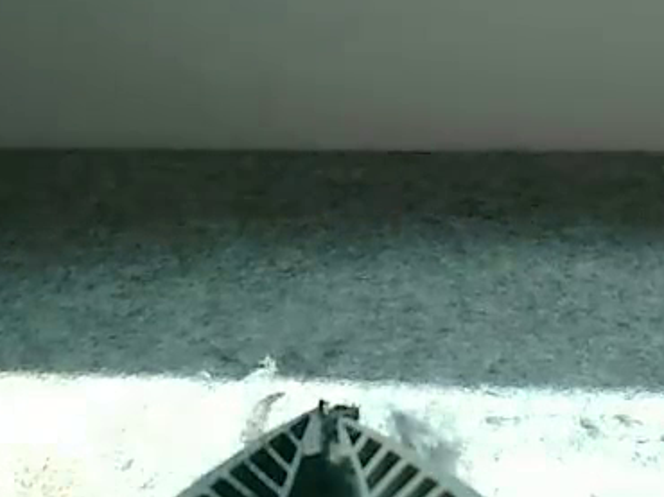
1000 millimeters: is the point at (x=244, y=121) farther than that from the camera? No.
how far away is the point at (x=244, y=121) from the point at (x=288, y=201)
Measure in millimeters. About 74 millimeters.
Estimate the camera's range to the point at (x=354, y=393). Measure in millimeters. Its depth is about 302 millimeters.
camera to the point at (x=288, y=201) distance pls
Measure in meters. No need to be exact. Roughly 0.43 meters from the viewpoint.
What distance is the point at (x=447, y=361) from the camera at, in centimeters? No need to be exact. Estimated at 31 centimeters.
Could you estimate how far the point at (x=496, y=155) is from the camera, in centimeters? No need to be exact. Close to 46 centimeters.
